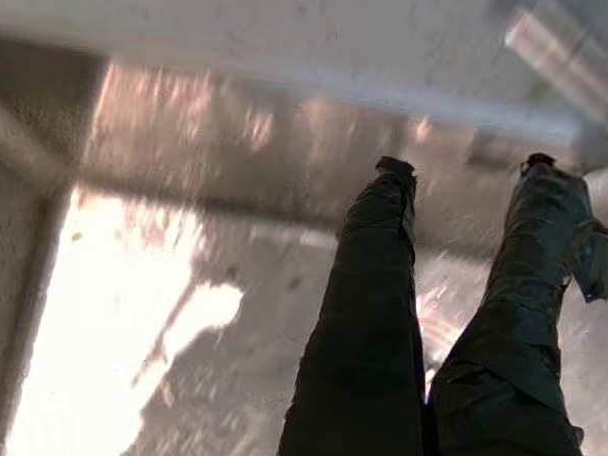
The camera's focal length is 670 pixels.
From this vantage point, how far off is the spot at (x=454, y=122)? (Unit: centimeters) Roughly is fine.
24 cm
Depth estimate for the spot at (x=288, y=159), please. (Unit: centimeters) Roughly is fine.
31 cm
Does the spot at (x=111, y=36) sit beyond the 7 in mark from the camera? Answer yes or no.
Yes
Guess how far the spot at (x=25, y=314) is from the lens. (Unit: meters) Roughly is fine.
0.41 m
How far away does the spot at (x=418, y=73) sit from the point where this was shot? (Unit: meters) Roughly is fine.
0.24 m
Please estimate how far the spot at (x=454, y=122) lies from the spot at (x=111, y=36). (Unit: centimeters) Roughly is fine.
12 cm
